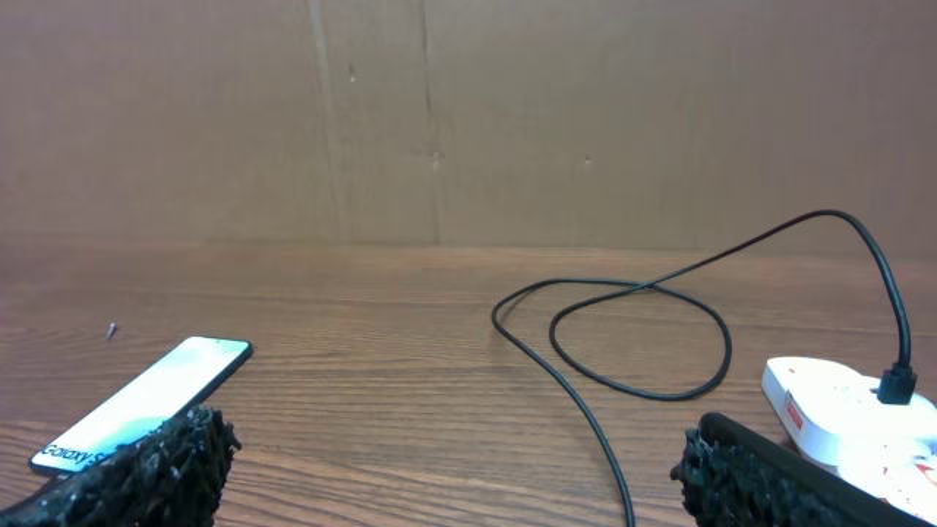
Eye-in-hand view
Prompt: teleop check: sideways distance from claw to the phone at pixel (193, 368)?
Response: 24.0 centimetres to the left

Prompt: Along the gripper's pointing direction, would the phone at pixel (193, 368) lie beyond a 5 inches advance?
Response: Yes

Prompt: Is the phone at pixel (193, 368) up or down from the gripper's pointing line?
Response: Down

